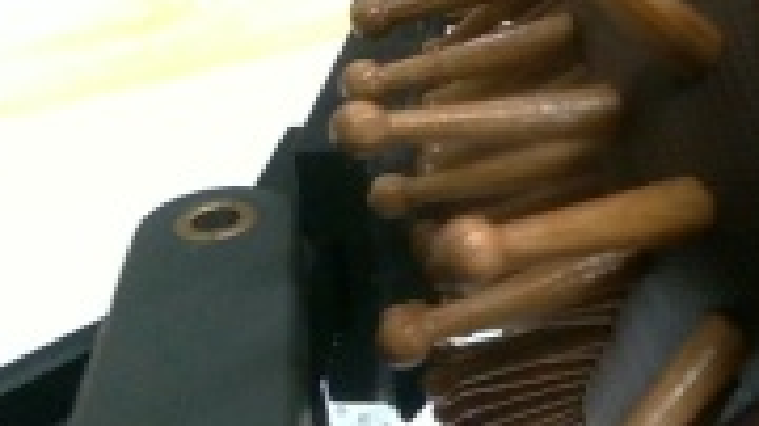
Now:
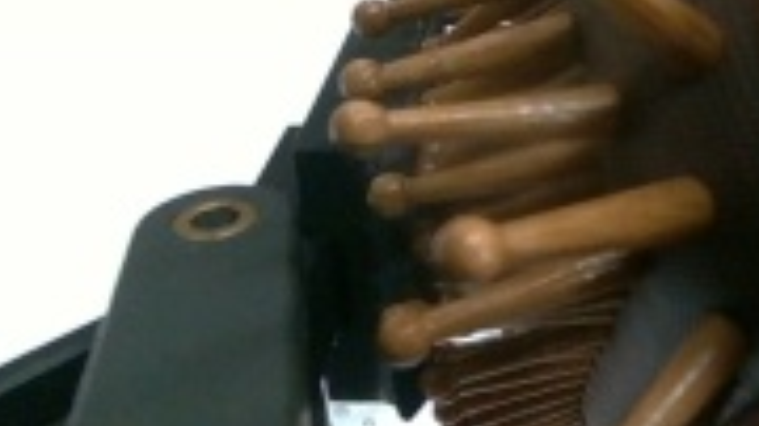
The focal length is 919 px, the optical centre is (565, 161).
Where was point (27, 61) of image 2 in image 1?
[34, 175]
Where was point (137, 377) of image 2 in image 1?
on the gripper
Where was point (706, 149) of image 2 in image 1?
on the gripper
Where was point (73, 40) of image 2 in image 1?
[71, 152]
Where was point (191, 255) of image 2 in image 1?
on the gripper
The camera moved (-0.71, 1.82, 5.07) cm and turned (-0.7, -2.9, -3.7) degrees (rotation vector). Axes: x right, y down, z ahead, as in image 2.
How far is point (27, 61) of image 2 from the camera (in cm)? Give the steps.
Same point in image 1: (34, 175)
Lens distortion: small
Corrected for the turn = (34, 175) rotated by (0.7, 2.9, 3.7) degrees = (95, 132)
Parallax in y = 132 - 61 = 71 px
Pixels from centre = 132 - 161 = -29 px
Depth = (focal length * move down - pixels from centre * move ahead) / parallax = (919 * 1.82 - (-29) * 5.07) / 71 = (1672.58 - (-147.03)) / 71 = 1819.61 / 71 = 25.6 cm
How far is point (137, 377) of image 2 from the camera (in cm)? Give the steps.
Same point in image 1: it moves with the camera, so can't triangulate
Estimated depth ≈ 6.7 cm
